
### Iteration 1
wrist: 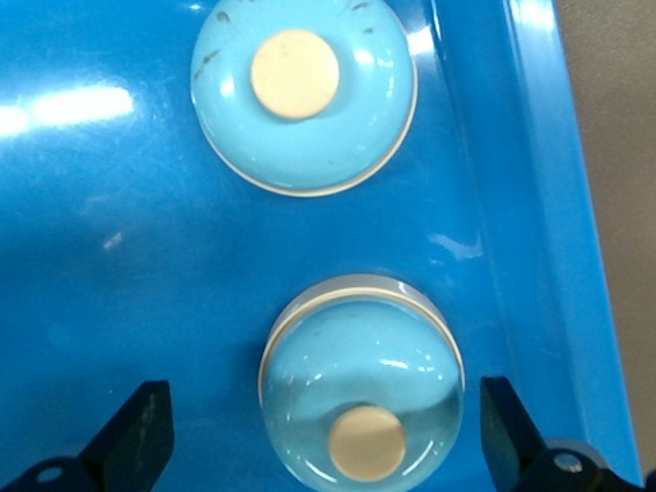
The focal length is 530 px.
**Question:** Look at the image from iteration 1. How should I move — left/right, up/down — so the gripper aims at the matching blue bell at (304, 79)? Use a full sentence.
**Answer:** To face the matching blue bell at (304, 79) head-on, the hand should translate 0.1 inches to the left and 3.6 inches up.


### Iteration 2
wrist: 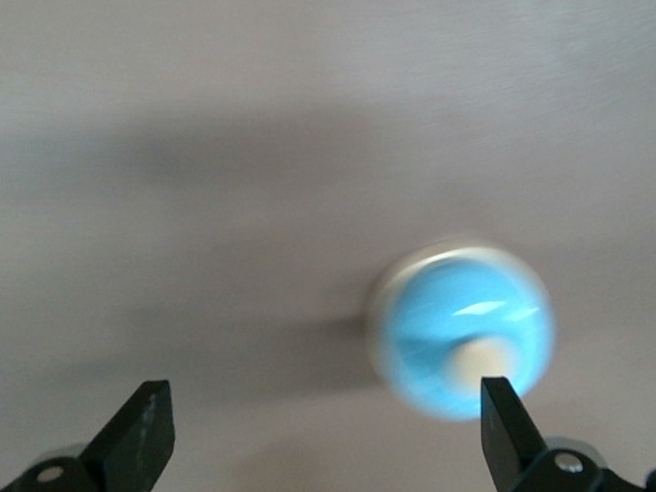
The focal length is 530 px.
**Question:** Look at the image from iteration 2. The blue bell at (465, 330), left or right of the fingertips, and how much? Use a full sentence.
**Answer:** Relative to the jaws, the side-to-side position of the blue bell at (465, 330) is 1.8 inches to the right.


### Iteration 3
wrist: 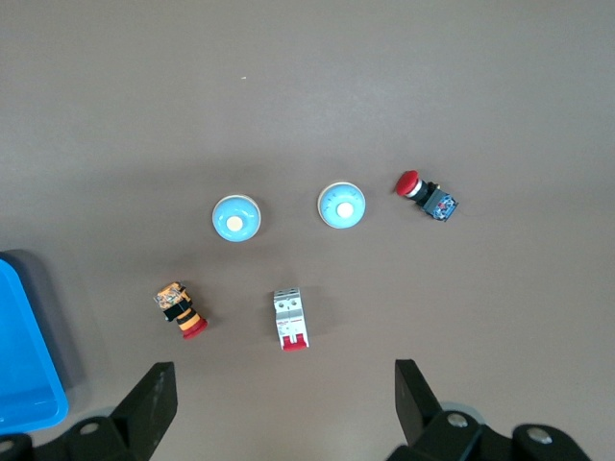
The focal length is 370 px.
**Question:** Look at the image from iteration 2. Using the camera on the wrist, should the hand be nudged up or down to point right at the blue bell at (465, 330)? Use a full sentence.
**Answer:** As shown by the wrist cam, the gripper reaches the blue bell at (465, 330) in aim by moving up.

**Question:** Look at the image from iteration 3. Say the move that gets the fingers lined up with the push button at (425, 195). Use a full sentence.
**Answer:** You point straight at the push button at (425, 195) after moving 6.6 inches to the right and 2.7 inches up.

